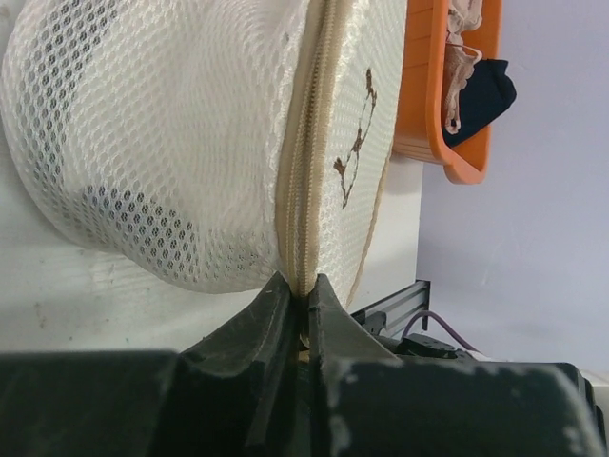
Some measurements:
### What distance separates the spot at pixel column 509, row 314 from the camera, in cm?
About 66.7 cm.

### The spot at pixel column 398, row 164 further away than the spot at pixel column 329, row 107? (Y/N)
Y

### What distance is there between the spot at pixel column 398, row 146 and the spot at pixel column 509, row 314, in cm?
Somewhere around 38.1 cm.

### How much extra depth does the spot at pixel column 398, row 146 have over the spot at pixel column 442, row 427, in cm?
By about 45.1 cm.

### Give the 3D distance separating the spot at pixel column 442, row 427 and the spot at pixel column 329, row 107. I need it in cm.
The distance is about 10.6 cm.

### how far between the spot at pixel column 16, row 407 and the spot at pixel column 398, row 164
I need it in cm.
It comes to 58.8 cm.

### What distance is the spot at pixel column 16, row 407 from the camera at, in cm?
Around 3.1 cm.

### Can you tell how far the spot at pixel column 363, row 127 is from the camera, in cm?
15.6 cm or so.

